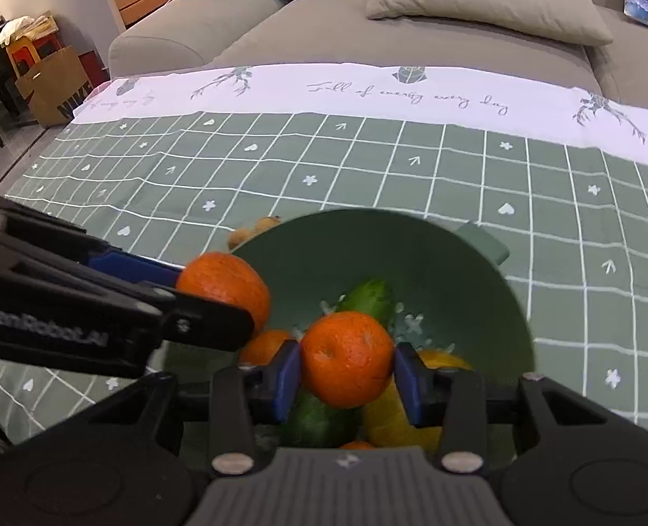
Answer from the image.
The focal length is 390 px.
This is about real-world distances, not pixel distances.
Report the point-to-point distance between the spot at (571, 213) and the spot at (606, 420).
about 30.3 centimeters

How far is the spot at (609, 157) away from the spot at (539, 101)?
about 12.2 centimeters

What distance separates the spot at (82, 84) from the camera?
about 154.0 centimeters

Nearer to camera: the spot at (473, 486), or the spot at (182, 210)?
the spot at (473, 486)

Is the spot at (606, 420) at a shallower depth than the spot at (571, 213)?
yes

